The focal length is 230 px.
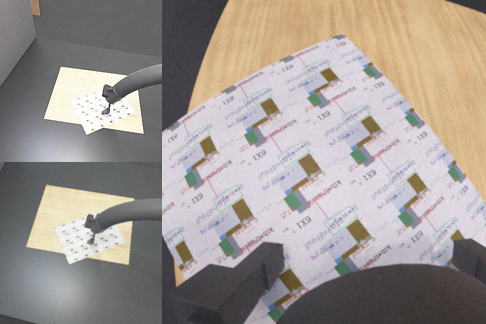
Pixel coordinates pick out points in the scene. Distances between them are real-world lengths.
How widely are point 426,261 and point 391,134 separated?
9.4 centimetres

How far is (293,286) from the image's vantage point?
130 millimetres

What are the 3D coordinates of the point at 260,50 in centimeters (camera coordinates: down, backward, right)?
(-9.5, -18.3, -5.8)

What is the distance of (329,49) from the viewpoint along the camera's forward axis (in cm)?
18.6

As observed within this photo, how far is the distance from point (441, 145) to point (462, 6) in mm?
238

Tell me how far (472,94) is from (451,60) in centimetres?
4.2

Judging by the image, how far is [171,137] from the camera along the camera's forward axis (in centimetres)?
15.5

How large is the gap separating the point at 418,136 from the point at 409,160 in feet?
0.070

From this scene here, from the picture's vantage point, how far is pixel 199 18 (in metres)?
0.199

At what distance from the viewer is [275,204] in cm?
14.5

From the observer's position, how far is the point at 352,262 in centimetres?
13.6

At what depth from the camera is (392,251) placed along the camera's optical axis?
0.455 feet

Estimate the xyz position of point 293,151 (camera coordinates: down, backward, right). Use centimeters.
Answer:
(-0.7, -15.6, -2.0)

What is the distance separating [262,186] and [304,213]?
32 millimetres

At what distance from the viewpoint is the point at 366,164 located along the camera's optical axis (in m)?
0.156

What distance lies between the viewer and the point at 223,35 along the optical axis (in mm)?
188

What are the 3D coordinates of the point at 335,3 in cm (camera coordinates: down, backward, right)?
(-16.7, -20.9, 0.7)
